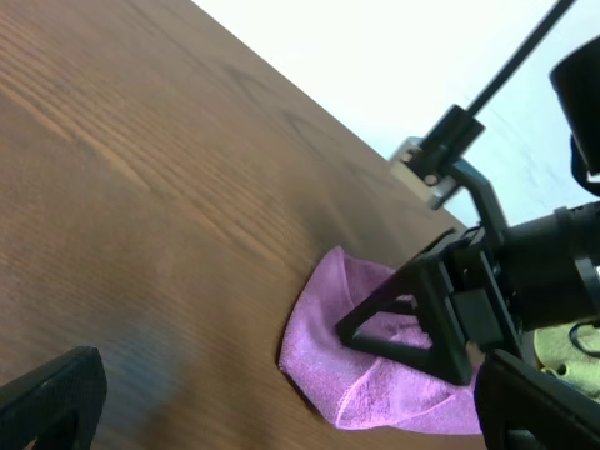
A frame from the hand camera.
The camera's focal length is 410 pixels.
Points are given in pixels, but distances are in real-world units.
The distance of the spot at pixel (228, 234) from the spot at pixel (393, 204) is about 12.2 inches.
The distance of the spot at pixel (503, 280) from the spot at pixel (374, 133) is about 18.8 inches.
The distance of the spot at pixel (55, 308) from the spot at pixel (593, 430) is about 8.8 inches.
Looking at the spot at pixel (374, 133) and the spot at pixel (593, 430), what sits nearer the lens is the spot at pixel (593, 430).
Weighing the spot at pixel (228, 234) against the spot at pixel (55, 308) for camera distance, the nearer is the spot at pixel (55, 308).
